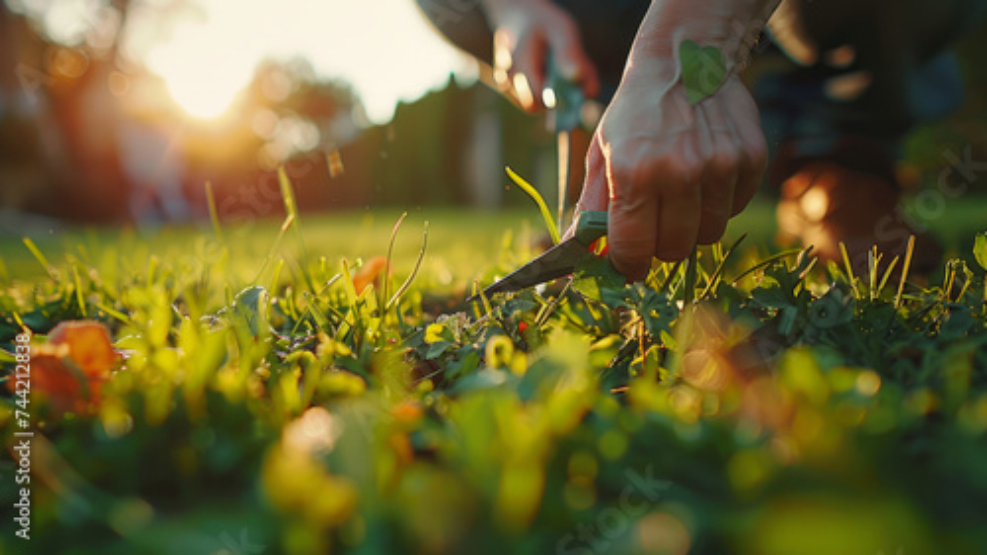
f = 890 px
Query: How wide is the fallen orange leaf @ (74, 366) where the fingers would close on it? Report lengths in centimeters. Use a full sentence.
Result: The fallen orange leaf @ (74, 366) is approximately 4 centimeters in width.
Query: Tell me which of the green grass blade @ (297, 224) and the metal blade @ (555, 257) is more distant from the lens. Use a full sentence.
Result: Given the green grass blade @ (297, 224) and the metal blade @ (555, 257), the farther one from the lens is the green grass blade.
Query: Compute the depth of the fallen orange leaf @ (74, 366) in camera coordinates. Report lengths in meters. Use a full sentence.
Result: The z-distance from the camera to the fallen orange leaf @ (74, 366) is 0.33 meters.
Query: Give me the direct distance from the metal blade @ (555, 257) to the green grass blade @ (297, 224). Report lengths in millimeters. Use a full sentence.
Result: The segment joining the metal blade @ (555, 257) and the green grass blade @ (297, 224) has a length of 164 millimeters.
